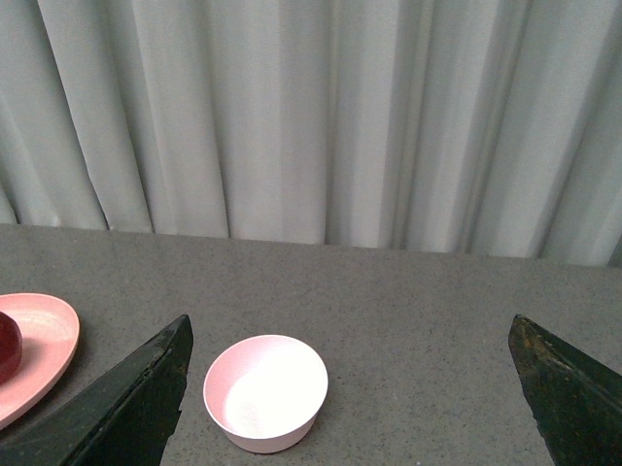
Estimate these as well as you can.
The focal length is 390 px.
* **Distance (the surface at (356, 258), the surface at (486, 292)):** 8.1 in.
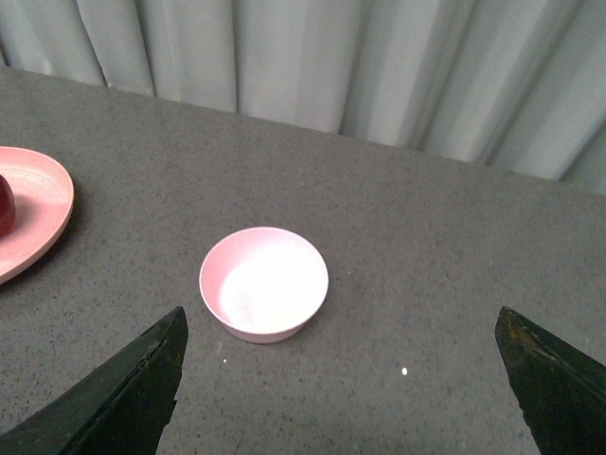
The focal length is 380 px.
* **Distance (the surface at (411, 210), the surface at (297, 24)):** 11.7 in.
